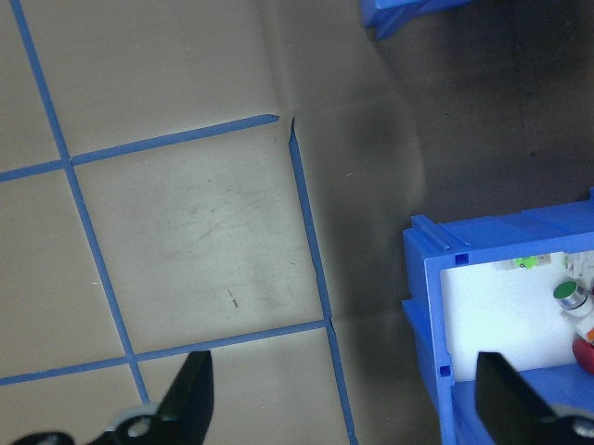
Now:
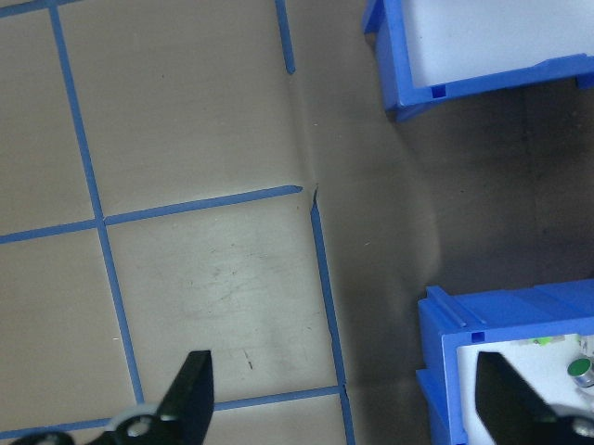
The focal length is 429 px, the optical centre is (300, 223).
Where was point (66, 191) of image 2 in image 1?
[27, 130]
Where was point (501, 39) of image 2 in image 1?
out of view
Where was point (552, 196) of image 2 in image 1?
[542, 115]
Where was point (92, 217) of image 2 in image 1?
[57, 157]
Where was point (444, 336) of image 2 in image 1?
[427, 259]
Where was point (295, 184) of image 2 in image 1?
[271, 113]
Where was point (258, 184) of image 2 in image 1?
[231, 114]
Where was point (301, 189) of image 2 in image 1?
[277, 118]
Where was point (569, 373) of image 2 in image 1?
[554, 296]
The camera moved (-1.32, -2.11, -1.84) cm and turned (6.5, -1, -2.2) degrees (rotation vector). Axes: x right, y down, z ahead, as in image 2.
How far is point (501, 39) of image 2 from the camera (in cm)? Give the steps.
Same point in image 1: out of view, so can't triangulate
Depth by eye: about 39.4 cm
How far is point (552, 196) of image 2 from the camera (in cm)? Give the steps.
Same point in image 1: (542, 115)
Lens distortion: small
Corrected for the turn = (542, 115) rotated by (-6.5, 1, 2.2) degrees = (550, 174)
Parallax in y = 174 - 196 = -22 px
Pixels from centre = 174 - 223 = -49 px
Depth = (focal length * move down - pixels from centre * move ahead) / parallax = (429 * (-2.11) - (-49) * (-1.84)) / (-22) = (-905.19 - 90.16) / (-22) = -995.35 / (-22) = 45.2 cm
